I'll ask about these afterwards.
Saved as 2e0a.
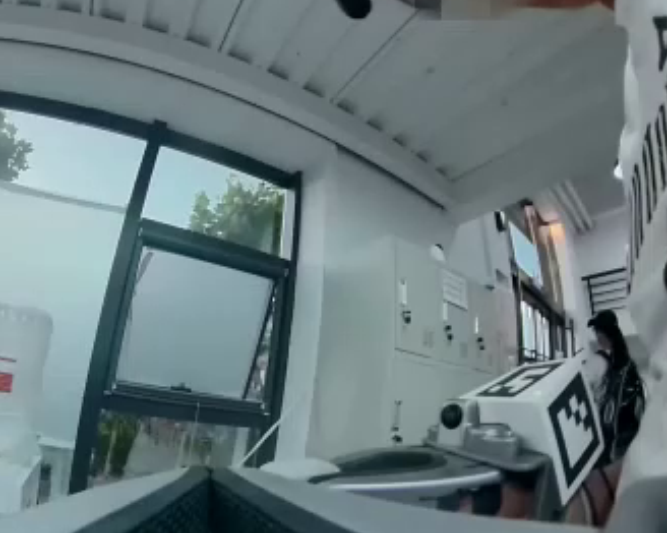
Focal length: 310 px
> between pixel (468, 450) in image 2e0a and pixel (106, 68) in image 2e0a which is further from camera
Pixel (106, 68) in image 2e0a
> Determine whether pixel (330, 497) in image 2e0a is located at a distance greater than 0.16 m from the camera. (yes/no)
No
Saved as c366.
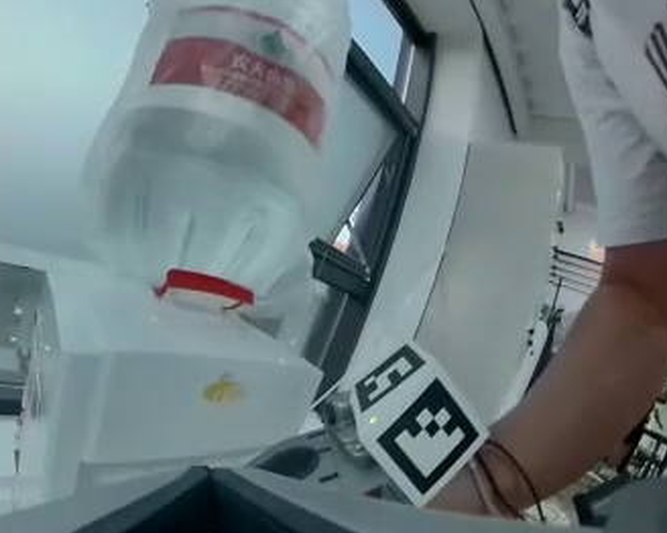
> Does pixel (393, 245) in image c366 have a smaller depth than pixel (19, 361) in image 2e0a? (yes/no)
No
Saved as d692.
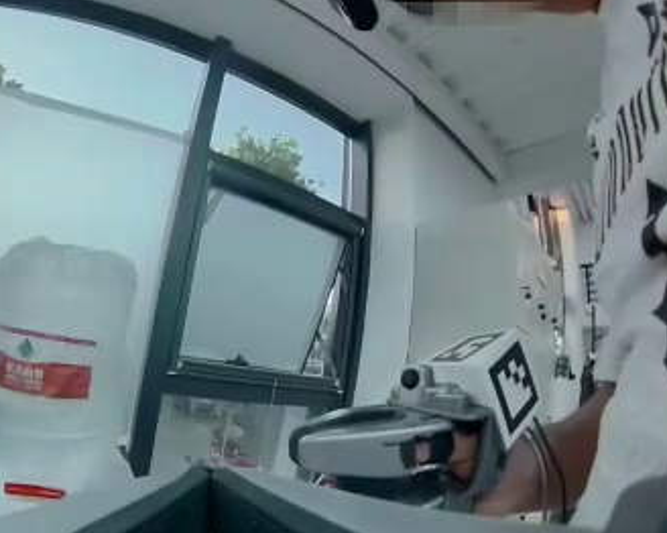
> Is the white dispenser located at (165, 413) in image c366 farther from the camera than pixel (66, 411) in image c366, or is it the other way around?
The white dispenser located at (165, 413) in image c366
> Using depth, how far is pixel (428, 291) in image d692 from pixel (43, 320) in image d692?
Approx. 1.31 m
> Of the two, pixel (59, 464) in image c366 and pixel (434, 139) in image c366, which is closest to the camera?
Pixel (59, 464) in image c366
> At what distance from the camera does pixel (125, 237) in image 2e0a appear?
Approx. 1.22 m
